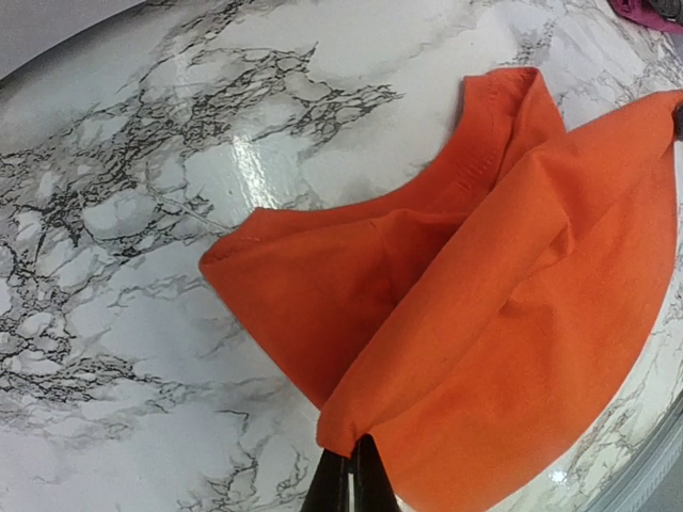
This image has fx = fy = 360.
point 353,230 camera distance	17.3 centimeters
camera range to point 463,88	20.3 centimeters
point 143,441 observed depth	15.0 centimeters
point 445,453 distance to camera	17.5 centimeters
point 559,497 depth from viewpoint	22.6 centimeters
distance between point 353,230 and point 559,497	28.4 centimeters
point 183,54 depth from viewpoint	15.8 centimeters
